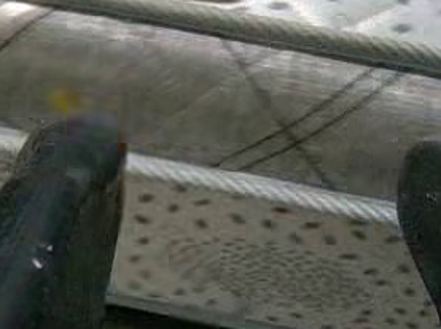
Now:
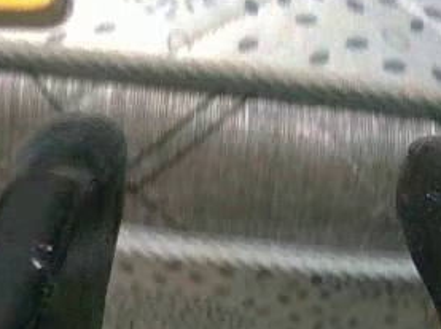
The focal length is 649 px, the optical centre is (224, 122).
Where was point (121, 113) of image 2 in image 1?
[297, 75]
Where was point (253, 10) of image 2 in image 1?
[405, 2]
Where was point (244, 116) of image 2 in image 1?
[399, 87]
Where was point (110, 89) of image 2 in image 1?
[287, 55]
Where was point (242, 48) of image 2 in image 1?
[397, 31]
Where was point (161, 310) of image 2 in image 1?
[289, 272]
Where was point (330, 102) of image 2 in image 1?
out of view
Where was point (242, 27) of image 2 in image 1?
[396, 15]
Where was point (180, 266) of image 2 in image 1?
[317, 226]
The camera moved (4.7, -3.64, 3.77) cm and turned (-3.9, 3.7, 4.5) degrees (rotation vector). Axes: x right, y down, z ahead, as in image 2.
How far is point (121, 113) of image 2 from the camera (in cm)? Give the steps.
Match in image 1: (297, 75)
Lens distortion: small
With the camera's turn undone = (297, 75) rotated by (3.9, -3.7, -4.5) degrees = (250, 27)
Disparity in x = 250 - 121 = 129 px
Pixels from centre = 250 - 224 = 26 px
Depth = (focal length * move right - pixels from centre * move ahead) / disparity = (649 * 4.7 - 26 * 3.77) / 129 = (3050.3 - 98.02) / 129 = 2952.28 / 129 = 22.9 cm
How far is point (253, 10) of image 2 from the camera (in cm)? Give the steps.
Match in image 1: (405, 2)
Lens distortion: small
With the camera's turn undone = (405, 2) rotated by (3.9, -3.7, -4.5) degrees = (351, -54)
Disparity in x = 351 - 253 = 98 px
Pixels from centre = 351 - 224 = 127 px
Depth = (focal length * move right - pixels from centre * move ahead) / disparity = (649 * 4.7 - 127 * 3.77) / 98 = (3050.3 - 478.79) / 98 = 2571.51 / 98 = 26.2 cm
